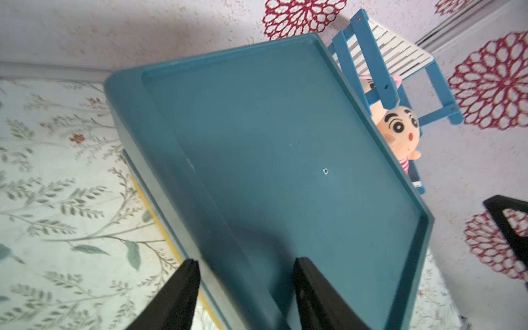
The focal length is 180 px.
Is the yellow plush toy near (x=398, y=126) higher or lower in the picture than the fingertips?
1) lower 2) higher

2

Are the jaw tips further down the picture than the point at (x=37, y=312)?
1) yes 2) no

2

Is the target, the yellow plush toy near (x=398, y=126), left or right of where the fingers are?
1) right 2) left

1

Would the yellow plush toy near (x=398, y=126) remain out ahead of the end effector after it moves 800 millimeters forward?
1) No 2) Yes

1

